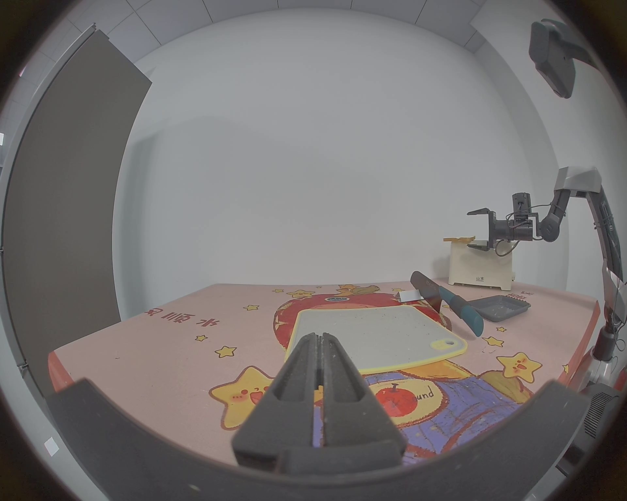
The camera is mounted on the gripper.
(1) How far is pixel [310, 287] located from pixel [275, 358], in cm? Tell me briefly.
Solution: It's about 39.0 centimeters.
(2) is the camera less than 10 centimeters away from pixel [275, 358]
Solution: No
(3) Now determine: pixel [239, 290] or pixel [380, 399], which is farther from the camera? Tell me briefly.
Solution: Pixel [239, 290] lies farther out.
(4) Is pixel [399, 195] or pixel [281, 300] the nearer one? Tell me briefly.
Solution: Pixel [281, 300] is the nearer one.
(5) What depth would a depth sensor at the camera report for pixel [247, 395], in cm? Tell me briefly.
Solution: That's 12.8 centimeters.
